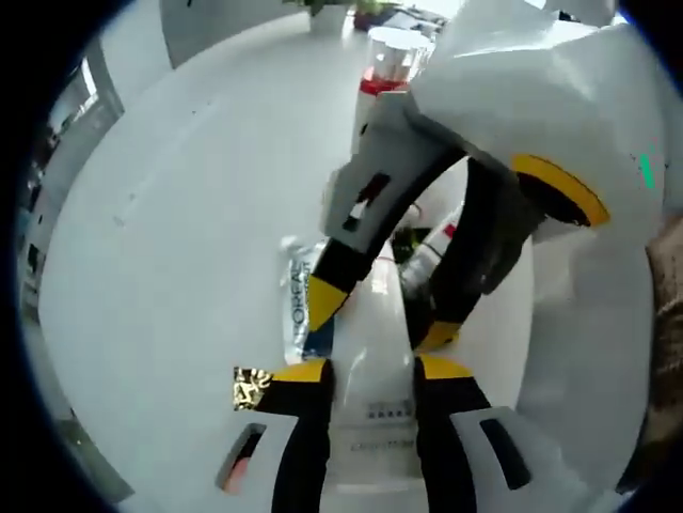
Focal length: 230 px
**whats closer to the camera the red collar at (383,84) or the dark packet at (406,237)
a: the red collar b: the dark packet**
a

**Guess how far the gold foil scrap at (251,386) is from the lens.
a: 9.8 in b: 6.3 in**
b

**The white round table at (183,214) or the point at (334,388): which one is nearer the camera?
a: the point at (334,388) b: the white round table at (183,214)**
a

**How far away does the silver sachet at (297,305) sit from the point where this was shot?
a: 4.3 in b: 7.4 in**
b

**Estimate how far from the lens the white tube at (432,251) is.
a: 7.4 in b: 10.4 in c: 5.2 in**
a

